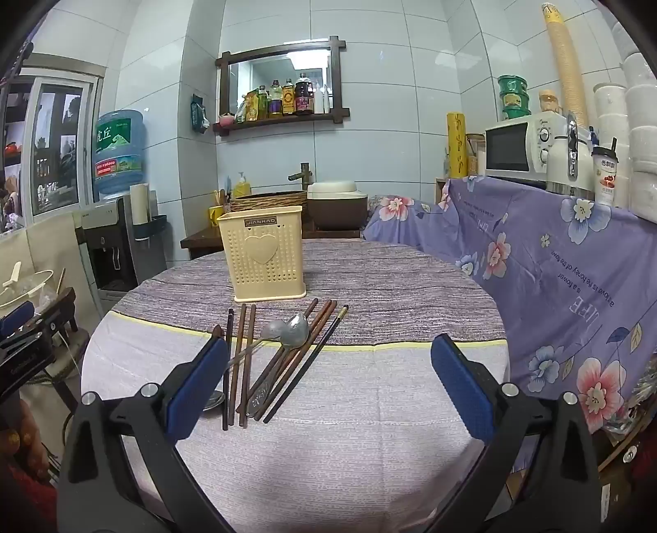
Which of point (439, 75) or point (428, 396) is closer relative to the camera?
point (428, 396)

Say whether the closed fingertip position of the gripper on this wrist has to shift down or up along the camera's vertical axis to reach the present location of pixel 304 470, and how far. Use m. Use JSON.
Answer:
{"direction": "down", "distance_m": 0.128}

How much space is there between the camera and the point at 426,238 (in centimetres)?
91.0

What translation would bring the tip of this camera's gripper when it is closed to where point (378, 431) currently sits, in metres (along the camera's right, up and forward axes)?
(0.043, -0.112, 0.056)

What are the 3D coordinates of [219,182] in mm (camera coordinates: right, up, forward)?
(-659, 499, 1368)

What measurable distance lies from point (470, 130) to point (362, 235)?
37.76 inches

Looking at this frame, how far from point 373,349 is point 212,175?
1.38 m

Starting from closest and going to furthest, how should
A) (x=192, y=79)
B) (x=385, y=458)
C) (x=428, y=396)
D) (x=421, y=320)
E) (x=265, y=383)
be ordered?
(x=385, y=458)
(x=428, y=396)
(x=265, y=383)
(x=421, y=320)
(x=192, y=79)

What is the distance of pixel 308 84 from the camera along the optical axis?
1.09 m

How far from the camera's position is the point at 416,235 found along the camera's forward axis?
908 mm

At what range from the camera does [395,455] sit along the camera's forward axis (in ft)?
0.52

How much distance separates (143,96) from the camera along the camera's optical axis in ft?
2.65

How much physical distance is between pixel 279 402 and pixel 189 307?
0.30 meters

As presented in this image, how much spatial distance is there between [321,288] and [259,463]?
0.35 meters

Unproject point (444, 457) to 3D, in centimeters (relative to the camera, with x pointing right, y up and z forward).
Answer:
(9.6, -16.1, 14.7)

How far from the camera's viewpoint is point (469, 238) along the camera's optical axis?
94.3cm

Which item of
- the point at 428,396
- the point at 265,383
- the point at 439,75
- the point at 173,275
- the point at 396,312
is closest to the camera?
the point at 428,396

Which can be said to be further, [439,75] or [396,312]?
[439,75]

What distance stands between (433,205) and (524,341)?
25.80 inches

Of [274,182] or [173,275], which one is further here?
[274,182]

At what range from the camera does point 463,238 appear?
0.99m

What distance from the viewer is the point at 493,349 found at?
0.875ft

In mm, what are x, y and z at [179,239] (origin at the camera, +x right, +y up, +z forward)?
(-730, 123, 1073)

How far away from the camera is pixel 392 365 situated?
268mm

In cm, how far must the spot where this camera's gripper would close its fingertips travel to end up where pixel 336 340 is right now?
20.8

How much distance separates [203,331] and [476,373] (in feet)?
1.24

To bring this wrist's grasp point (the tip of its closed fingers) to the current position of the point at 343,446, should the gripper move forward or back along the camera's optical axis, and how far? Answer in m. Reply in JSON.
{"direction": "forward", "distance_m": 0.045}
